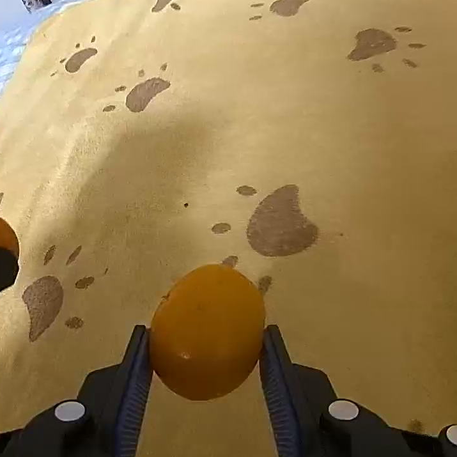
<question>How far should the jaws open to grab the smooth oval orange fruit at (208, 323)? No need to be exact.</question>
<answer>Somewhere near 3 cm.</answer>
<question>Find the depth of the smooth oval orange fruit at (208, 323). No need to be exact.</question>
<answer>11 cm from the camera.</answer>
